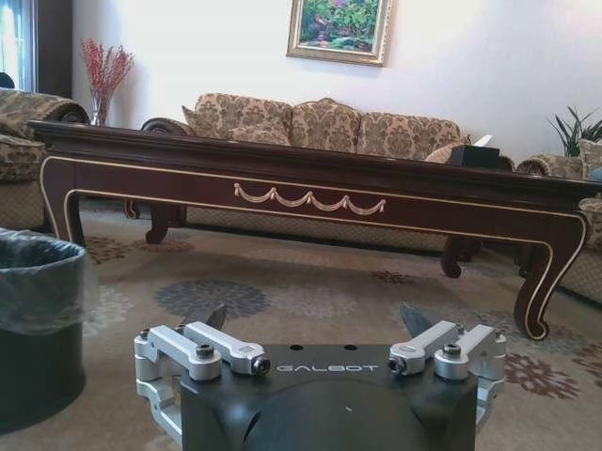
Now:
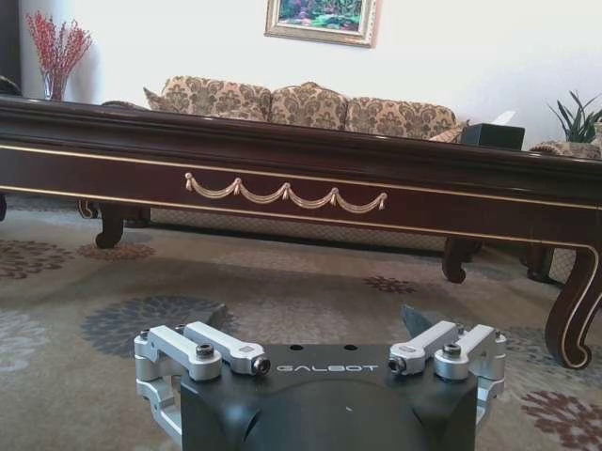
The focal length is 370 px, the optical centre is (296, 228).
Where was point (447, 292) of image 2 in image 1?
[443, 284]
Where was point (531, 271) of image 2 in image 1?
[523, 269]
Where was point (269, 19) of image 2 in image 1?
[291, 41]
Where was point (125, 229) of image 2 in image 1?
[169, 228]
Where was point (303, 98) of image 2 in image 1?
[320, 113]
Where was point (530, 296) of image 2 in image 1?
[517, 290]
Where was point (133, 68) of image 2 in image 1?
[168, 85]
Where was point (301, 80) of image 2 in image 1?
[318, 96]
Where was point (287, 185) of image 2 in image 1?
[310, 193]
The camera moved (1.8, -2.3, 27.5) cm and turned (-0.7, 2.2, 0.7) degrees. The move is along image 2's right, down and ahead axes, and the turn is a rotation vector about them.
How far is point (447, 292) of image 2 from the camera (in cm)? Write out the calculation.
In image 1: (443, 284)
Lens distortion: small
With the camera's turn undone = (443, 284) rotated by (0.7, -2.2, -0.7) degrees = (427, 277)
Disparity in x = 427 - 447 = -20 px
Pixels from centre = 427 - 296 = 131 px
Depth = (focal length × move right - pixels from centre × move ahead) / disparity = (370 × 1.8 - 131 × 27.5) / (-20) = (666 - 3602.5) / (-20) = -2936.5 / (-20) = 146.8 cm
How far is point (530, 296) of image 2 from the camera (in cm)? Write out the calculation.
In image 1: (517, 290)
Lens distortion: small
With the camera's turn undone = (517, 290) rotated by (0.7, -2.2, -0.7) degrees = (498, 282)
Disparity in x = 498 - 530 = -32 px
Pixels from centre = 498 - 296 = 202 px
Depth = (focal length × move right - pixels from centre × move ahead) / disparity = (370 × 1.8 - 202 × 27.5) / (-32) = (666 - 5555) / (-32) = -4889 / (-32) = 152.8 cm
